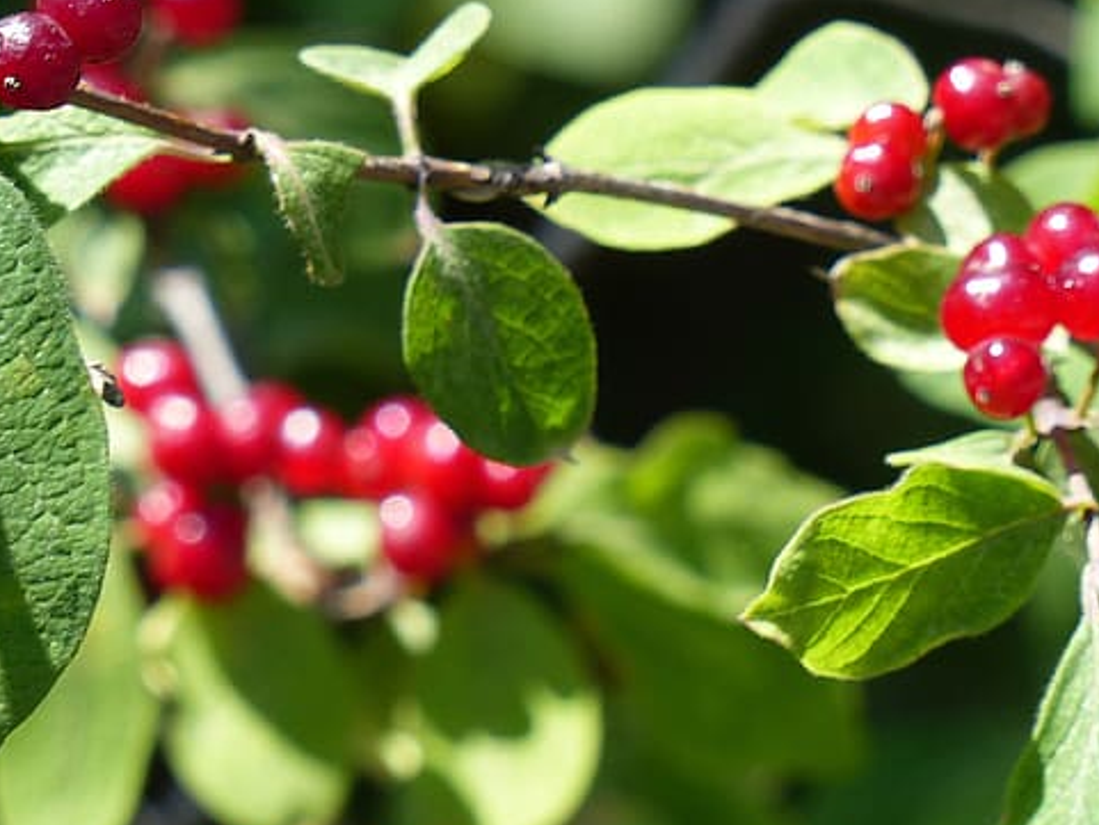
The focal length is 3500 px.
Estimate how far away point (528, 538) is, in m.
0.31
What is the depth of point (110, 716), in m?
0.29
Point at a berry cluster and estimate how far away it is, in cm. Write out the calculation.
Location: (300, 465)
Opposite edges: (154, 455), (533, 497)
Apparent size = √((533 − 154)² + (497 − 455)²) = 381 px
Actual size ≈ 3.3 cm
Distance from the camera = focal length × actual size ÷ apparent size = 3500 × 3.3 ÷ 381 = 30.3 cm
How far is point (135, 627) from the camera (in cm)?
29.8
